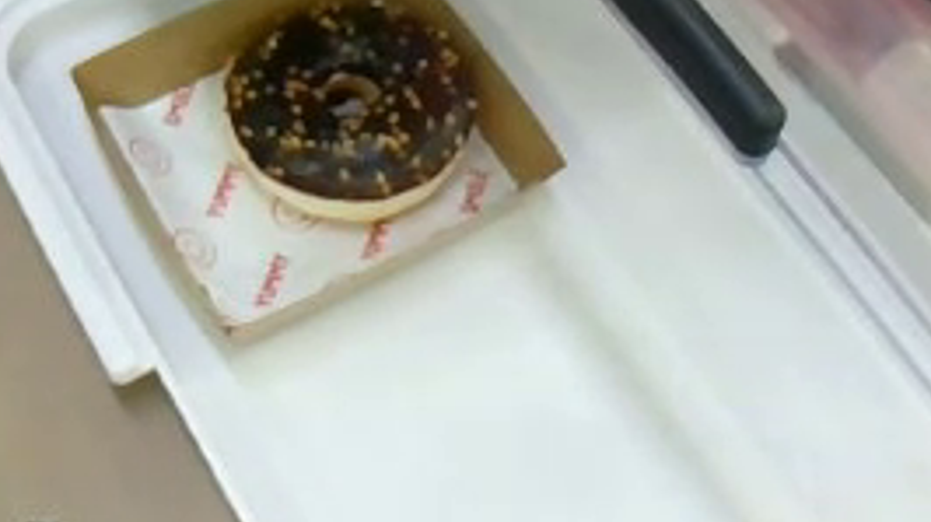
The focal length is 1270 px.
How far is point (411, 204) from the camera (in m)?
0.463
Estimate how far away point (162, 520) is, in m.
0.422
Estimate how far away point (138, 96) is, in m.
0.490
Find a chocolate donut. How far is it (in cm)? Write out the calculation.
Location: (355, 92)
Endpoints: (247, 164), (460, 57)
Size in pixels = √((460 − 247)² + (164 − 57)²) = 238 px
Actual size ≈ 9.2 cm
Depth = focal length × actual size / size in pixels = 1270 × 9.2 / 238 = 49.1 cm
